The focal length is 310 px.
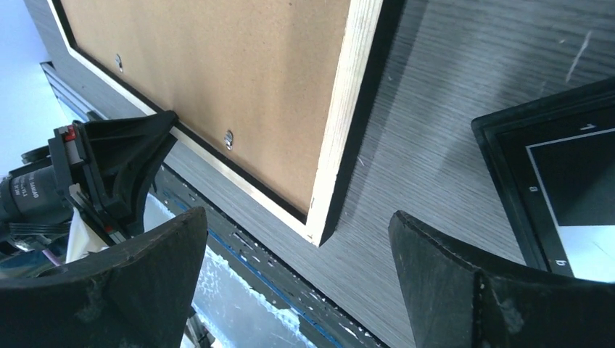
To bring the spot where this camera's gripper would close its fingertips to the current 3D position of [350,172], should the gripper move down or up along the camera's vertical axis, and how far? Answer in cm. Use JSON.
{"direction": "up", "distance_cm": 2.2}

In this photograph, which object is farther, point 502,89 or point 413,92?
point 413,92

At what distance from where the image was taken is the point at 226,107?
0.830 feet

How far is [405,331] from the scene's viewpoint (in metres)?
0.258

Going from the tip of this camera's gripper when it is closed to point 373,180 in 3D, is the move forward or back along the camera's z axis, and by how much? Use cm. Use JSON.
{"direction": "forward", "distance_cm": 5.1}

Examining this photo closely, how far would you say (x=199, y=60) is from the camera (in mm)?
246

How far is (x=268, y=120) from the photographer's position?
0.226 meters

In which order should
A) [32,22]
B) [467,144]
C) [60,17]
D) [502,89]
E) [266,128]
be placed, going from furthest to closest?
[32,22] > [60,17] > [266,128] > [467,144] > [502,89]

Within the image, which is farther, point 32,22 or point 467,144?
point 32,22

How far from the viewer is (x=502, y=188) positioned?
12.7 centimetres

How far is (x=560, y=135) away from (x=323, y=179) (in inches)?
4.92

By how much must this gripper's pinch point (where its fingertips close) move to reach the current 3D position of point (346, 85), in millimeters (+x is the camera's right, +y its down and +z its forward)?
(25, -65, 9)

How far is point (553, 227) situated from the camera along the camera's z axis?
0.122 m

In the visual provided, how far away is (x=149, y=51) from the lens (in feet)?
0.960

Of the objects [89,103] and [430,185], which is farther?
[89,103]

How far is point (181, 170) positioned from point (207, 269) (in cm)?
21.9

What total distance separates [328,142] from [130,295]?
0.428 feet

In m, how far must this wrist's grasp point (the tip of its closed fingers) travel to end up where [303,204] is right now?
0.100

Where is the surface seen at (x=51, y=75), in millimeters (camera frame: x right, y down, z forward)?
(-514, -209, 633)

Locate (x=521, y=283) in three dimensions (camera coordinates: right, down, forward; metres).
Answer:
(0.043, 0.021, 0.061)

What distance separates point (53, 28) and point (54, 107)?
0.293 m

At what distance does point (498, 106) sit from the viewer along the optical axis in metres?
0.133

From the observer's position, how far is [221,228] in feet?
1.366

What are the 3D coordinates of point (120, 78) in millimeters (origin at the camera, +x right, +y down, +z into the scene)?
(-221, -120, 375)

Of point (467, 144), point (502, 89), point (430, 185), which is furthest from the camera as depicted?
point (430, 185)

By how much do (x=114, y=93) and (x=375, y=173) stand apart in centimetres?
41.1

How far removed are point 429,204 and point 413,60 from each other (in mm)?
81
